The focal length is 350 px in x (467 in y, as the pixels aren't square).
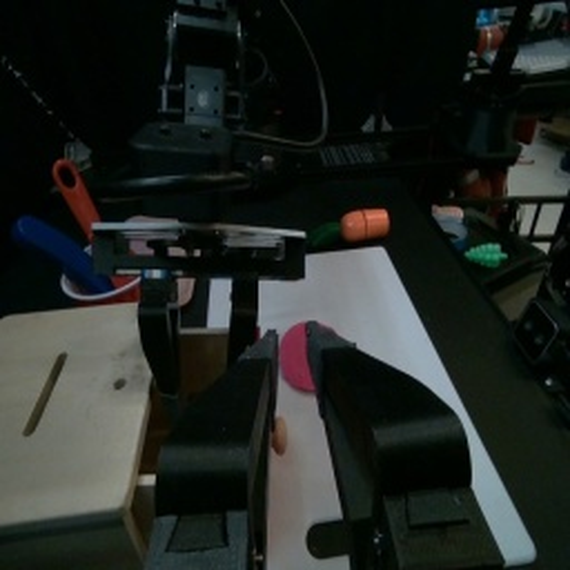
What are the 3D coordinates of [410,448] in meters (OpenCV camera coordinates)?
(0.026, 0.025, 0.072)

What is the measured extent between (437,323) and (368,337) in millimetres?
95

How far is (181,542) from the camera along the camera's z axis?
0.067 m

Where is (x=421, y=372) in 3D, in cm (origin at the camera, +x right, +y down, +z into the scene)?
(15.4, 7.1, 39.7)

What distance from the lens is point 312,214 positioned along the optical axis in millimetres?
646

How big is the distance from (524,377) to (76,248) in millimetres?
492

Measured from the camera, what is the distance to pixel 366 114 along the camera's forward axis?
803 mm

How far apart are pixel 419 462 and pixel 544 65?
46.62 inches

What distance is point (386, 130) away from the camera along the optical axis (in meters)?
0.825

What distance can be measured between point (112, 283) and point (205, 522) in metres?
0.347

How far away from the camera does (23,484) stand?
0.185m

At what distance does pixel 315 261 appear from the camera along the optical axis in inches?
21.52

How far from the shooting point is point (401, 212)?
647mm

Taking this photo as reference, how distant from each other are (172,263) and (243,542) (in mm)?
156

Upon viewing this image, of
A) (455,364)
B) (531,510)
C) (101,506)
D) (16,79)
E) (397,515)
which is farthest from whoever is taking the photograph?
(16,79)

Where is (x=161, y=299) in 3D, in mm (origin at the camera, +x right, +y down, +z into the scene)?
(-74, 4, 203)

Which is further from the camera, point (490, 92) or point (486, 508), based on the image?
point (490, 92)

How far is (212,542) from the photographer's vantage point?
67 millimetres

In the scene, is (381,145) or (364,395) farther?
(381,145)

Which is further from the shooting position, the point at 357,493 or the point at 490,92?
the point at 490,92

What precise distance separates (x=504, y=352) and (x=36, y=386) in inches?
18.34

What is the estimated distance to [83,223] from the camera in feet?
1.178

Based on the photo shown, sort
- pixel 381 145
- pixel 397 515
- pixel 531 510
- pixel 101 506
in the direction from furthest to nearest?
pixel 381 145 > pixel 531 510 > pixel 101 506 > pixel 397 515
